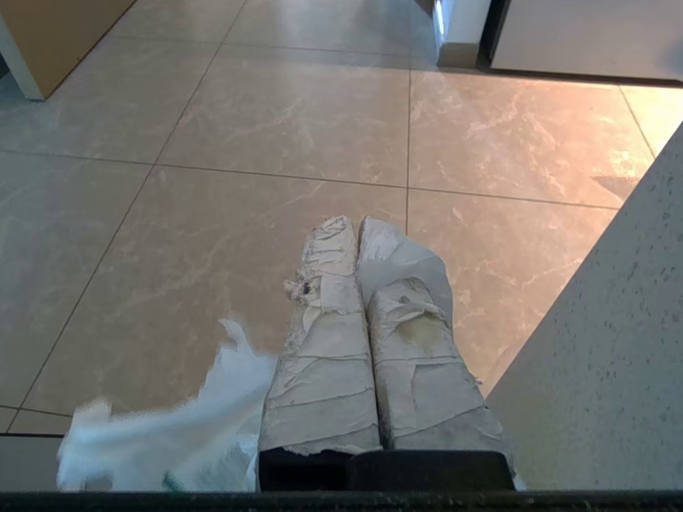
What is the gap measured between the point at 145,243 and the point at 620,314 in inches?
35.55

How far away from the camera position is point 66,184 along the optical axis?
107.2 cm

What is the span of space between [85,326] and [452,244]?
29.65 inches

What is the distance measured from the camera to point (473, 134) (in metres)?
1.262

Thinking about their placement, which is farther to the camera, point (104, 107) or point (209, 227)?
point (104, 107)

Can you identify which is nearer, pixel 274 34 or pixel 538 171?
pixel 538 171

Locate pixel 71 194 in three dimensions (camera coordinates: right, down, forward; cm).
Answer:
(-64.2, -14.7, 105.5)

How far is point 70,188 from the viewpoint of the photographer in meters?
1.065

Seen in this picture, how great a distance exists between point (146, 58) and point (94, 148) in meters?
0.472

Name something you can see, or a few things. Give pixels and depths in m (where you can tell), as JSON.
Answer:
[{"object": "trash bag", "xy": [178, 443]}, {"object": "speckled stone counter", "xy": [664, 335], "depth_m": 0.249}]

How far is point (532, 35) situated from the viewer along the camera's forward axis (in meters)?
1.361

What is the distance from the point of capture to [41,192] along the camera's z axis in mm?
1054

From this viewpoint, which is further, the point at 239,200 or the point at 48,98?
the point at 48,98

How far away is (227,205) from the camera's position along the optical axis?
3.453 feet

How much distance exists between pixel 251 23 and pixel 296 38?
205 mm

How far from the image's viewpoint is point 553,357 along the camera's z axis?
376mm

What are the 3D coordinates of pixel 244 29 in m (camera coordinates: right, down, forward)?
(-0.343, -0.799, 1.608)

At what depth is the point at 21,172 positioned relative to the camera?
109.5 cm
